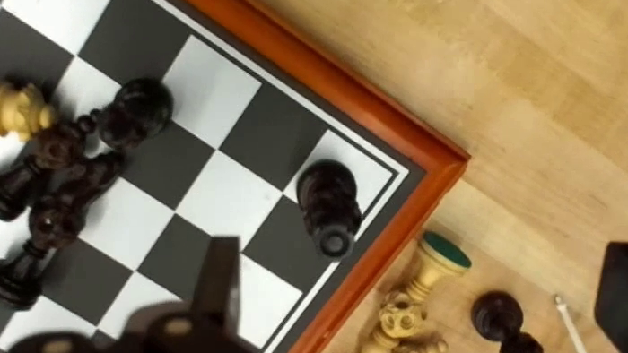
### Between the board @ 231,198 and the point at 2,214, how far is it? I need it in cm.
10.8

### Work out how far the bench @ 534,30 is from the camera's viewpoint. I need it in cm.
33.7

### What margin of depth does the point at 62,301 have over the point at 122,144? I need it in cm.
7.6

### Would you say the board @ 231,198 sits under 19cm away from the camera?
no

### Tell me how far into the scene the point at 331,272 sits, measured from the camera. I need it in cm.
34.8

